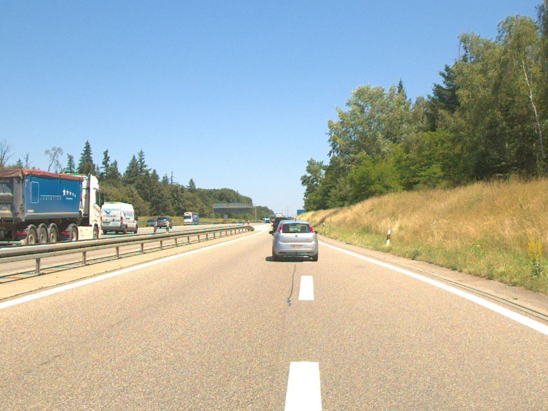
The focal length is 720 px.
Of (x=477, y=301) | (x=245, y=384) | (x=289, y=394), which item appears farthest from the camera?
(x=477, y=301)

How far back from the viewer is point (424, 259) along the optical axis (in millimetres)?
26012

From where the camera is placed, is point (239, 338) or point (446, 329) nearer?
point (239, 338)

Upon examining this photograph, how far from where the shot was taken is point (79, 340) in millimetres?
9051

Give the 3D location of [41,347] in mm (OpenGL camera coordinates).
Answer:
(-2805, -1632, -8658)

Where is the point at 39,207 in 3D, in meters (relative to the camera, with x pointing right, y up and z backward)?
(-10.20, -0.06, -31.26)

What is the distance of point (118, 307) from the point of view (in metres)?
12.4

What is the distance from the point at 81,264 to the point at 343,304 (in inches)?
513

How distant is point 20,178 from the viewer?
29111 millimetres

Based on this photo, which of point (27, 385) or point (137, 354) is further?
point (137, 354)

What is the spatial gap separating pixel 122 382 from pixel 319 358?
89.0 inches

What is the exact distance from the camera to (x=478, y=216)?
103 ft

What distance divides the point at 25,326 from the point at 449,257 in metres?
16.5

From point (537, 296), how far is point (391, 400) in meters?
9.36

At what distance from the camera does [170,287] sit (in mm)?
16154

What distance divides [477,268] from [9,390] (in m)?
15.7

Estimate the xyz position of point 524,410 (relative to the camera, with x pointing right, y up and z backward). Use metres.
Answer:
(2.05, -1.60, -5.80)

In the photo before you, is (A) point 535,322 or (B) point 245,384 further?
(A) point 535,322

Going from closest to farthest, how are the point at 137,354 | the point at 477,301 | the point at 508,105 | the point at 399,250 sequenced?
the point at 137,354 < the point at 477,301 < the point at 399,250 < the point at 508,105

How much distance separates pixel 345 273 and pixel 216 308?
865 cm

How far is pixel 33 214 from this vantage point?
30.6 m

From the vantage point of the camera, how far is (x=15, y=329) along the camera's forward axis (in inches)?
394

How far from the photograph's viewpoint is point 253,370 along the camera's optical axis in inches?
292
